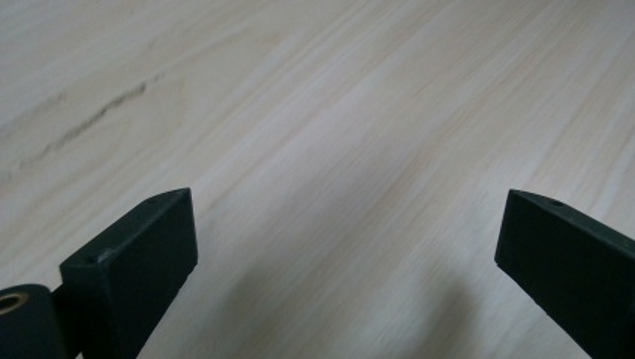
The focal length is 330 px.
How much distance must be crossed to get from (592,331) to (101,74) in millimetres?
207

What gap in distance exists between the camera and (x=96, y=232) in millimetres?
122

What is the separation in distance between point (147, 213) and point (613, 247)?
9.6 centimetres

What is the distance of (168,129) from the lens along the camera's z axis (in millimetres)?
145

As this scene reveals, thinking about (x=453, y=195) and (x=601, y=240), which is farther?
(x=453, y=195)

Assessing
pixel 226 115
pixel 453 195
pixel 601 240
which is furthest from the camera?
pixel 226 115

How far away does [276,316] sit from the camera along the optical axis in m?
0.109

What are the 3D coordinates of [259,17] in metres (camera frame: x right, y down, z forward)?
(-0.031, -0.089, 0.176)

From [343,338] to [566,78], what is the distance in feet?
0.506

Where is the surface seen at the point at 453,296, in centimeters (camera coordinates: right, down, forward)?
(4.6, 4.0, 11.0)

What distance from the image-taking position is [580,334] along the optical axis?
0.069 metres

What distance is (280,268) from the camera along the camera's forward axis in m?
0.116

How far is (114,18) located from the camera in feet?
0.589

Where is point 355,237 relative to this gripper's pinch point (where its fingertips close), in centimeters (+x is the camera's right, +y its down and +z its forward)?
(0.4, 1.4, 0.7)

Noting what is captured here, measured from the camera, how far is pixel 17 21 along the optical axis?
181mm

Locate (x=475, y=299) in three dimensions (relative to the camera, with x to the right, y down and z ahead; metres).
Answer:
(0.053, 0.041, 0.109)

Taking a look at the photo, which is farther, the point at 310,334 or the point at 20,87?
the point at 20,87

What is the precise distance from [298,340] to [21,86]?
17.9cm

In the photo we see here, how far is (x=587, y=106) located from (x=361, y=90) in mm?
100

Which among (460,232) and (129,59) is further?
(129,59)

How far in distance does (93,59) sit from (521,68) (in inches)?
8.42

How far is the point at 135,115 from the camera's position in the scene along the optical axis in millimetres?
148

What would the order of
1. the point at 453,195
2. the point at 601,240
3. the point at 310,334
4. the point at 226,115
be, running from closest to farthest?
the point at 601,240 < the point at 310,334 < the point at 453,195 < the point at 226,115

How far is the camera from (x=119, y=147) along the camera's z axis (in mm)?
141

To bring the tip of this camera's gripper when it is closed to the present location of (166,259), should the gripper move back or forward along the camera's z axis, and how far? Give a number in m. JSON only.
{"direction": "back", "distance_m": 0.038}

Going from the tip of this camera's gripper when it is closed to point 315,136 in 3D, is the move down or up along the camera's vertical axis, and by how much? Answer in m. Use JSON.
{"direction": "up", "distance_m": 0.026}

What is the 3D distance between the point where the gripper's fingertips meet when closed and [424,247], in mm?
34
